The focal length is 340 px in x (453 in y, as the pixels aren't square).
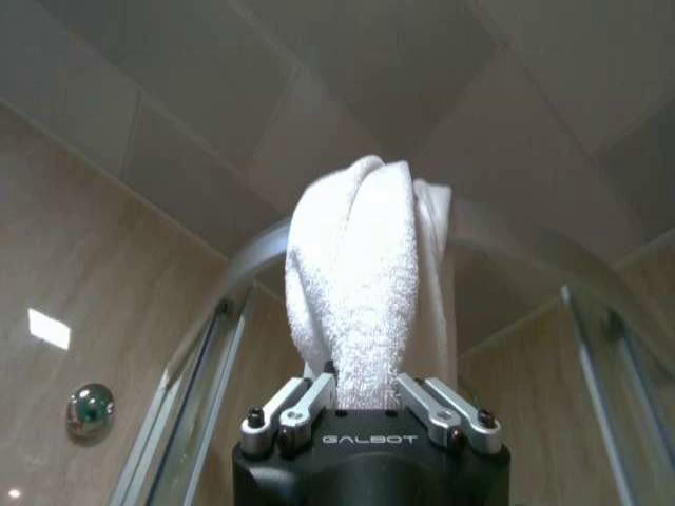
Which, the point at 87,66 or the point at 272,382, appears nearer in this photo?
the point at 87,66

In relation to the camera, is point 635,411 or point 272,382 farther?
point 272,382

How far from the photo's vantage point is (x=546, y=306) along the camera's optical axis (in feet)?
3.451

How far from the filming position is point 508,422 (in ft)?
3.349

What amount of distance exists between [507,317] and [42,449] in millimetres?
1243

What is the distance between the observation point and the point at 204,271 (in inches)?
43.30

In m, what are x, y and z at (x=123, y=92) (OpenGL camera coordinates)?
(-0.543, 0.316, -0.860)

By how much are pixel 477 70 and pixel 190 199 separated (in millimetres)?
812

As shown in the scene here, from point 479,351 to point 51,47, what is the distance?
1390 millimetres

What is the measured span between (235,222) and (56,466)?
0.595 meters

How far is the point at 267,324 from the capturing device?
1.148 metres

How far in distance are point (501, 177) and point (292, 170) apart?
1.734 feet

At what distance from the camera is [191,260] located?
1.089 metres

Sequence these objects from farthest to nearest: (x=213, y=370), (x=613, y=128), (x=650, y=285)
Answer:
(x=650, y=285), (x=613, y=128), (x=213, y=370)

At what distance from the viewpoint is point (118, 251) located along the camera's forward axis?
0.969 m

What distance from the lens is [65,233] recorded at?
905mm

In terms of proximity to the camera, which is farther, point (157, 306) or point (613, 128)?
point (157, 306)

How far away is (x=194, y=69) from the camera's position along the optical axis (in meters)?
0.800

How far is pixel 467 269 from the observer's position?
101.7 cm

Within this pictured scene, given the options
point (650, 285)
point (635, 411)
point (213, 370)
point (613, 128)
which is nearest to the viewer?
point (635, 411)

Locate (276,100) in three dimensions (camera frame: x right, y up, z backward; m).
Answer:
(-0.150, 0.283, -0.815)

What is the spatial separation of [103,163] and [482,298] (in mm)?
1180

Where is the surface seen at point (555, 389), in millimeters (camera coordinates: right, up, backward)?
(600, -272, -951)
